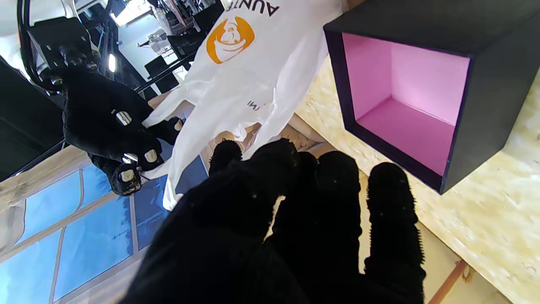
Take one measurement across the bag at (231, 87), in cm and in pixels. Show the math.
True size: about 10.9 cm
Edge pixels: (194, 60), (285, 126)
Size in the image = sqrt((285 - 194)^2 + (126 - 60)^2) = 112 px
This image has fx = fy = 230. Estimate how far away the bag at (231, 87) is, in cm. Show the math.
Distance = focal length * true size / size in the image = 230 * 10.9 / 112 = 22.4 cm
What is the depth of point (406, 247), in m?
0.102
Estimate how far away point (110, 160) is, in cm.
24.2
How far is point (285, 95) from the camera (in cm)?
23.0
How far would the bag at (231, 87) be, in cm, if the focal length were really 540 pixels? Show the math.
Distance = focal length * true size / size in the image = 540 * 10.9 / 112 = 52.6 cm
